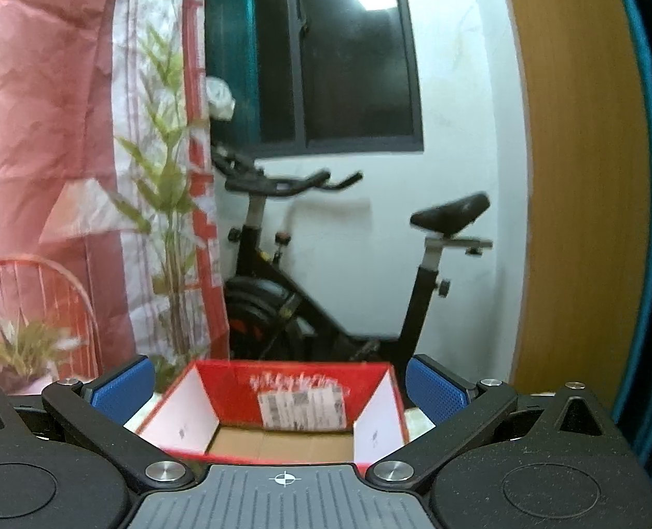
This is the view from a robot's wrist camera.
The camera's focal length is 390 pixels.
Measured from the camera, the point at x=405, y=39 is 4.4 feet away.
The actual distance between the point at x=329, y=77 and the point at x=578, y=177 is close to 3.7 feet.
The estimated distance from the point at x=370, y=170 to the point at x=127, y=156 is 2.8 feet.
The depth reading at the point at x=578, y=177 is 2.1 feet.
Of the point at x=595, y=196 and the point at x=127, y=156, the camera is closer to the point at x=595, y=196.
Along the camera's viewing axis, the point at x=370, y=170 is 4.5 feet out.
